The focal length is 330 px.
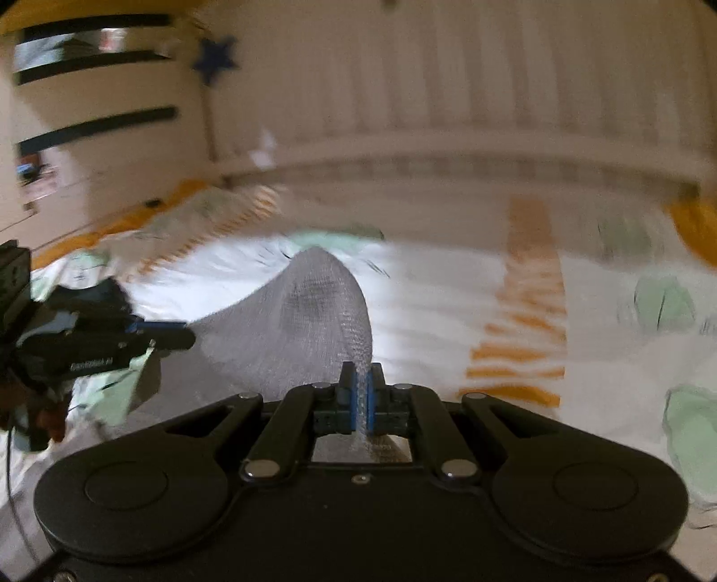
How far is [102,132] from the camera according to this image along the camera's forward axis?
2.762ft

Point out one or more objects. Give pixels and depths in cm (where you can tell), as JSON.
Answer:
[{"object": "blue star", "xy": [215, 56], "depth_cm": 102.1}, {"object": "slatted pale headboard", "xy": [493, 112], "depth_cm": 75.5}, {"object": "grey knitted garment", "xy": [305, 323]}, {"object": "bed cover", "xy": [605, 358], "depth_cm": 27.7}]

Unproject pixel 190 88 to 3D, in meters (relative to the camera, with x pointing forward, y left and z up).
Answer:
(1.101, 0.746, 0.890)

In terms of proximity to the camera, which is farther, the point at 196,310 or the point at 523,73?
the point at 523,73

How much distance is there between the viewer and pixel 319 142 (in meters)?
1.02

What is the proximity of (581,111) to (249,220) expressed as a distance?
1.05 metres

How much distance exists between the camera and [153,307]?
22.05 inches

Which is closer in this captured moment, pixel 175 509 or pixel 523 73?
pixel 175 509

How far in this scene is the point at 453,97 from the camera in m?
0.79

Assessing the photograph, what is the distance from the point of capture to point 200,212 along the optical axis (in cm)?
104.2

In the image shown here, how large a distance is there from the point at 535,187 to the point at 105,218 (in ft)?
4.61

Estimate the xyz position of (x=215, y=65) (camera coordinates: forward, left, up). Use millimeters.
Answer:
(1047, 611, 948)

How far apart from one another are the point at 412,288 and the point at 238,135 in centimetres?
112.5

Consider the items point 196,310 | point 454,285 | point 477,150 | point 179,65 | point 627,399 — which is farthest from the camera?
point 179,65

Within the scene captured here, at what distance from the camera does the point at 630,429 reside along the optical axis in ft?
0.64

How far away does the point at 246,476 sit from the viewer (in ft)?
0.17

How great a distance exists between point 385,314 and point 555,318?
21.9 centimetres

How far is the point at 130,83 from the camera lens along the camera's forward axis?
863 millimetres
